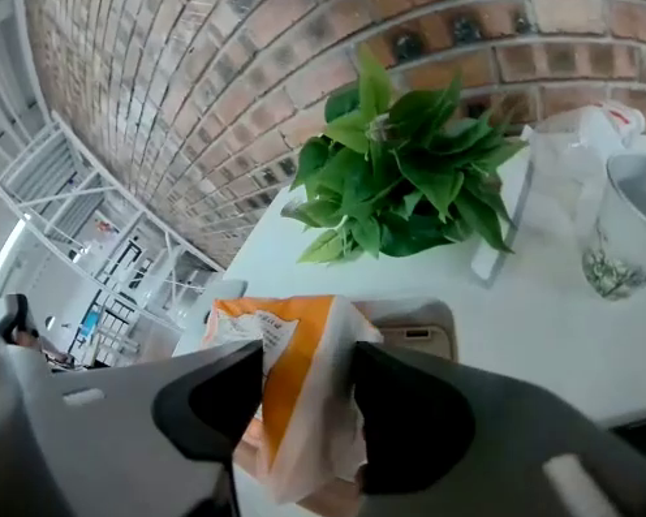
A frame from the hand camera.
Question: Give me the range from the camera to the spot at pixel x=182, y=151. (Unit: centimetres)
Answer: 46.8 cm.

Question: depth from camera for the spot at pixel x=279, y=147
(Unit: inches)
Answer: 14.4 in.

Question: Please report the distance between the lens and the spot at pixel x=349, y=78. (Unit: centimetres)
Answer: 21.7 cm.

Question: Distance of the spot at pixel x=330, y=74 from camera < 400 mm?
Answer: Yes.

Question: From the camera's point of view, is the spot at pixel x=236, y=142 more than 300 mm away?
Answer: Yes.

